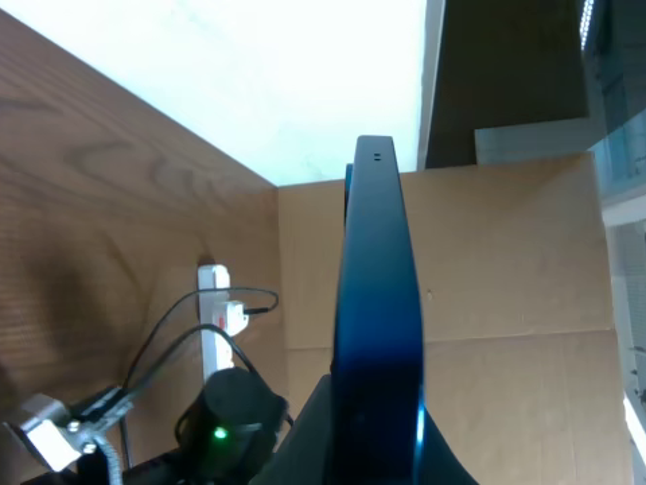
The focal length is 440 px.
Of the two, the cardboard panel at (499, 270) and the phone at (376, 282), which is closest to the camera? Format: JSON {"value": "phone"}
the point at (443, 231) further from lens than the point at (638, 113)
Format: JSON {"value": false}
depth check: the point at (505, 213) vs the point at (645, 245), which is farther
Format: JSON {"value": "point at (645, 245)"}
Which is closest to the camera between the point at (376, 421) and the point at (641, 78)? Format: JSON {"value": "point at (376, 421)"}
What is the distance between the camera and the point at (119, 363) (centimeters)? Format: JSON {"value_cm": 49.8}
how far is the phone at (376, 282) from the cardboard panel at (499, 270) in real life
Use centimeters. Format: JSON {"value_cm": 99.7}
